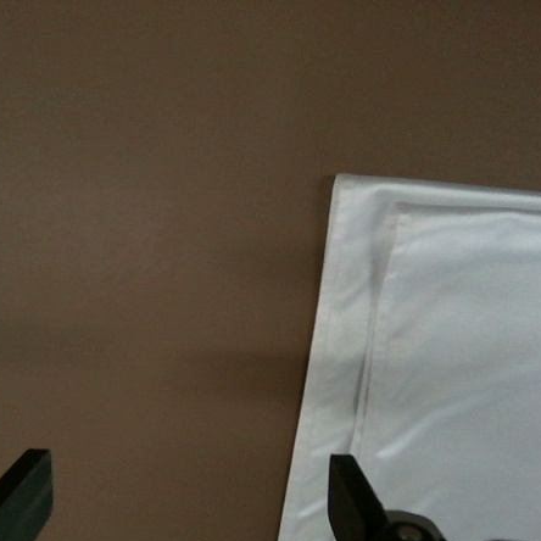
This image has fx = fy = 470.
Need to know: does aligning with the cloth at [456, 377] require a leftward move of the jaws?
no

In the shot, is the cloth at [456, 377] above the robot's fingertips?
yes

